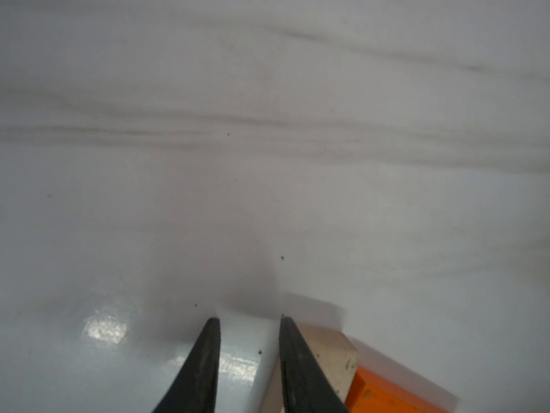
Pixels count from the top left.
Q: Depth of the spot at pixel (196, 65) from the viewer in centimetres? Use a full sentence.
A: The depth of the spot at pixel (196, 65) is 8.0 cm.
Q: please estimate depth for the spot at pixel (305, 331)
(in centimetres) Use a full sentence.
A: The photo places the spot at pixel (305, 331) at a depth of 10.5 cm.
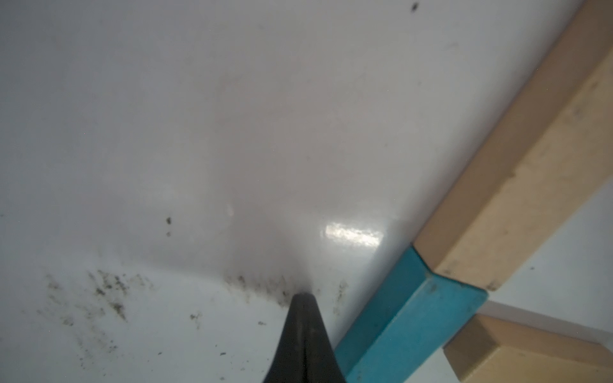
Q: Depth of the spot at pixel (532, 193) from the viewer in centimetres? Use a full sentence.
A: The depth of the spot at pixel (532, 193) is 6.1 cm.
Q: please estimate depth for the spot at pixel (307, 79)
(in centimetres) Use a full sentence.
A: The photo places the spot at pixel (307, 79) at a depth of 6.0 cm.
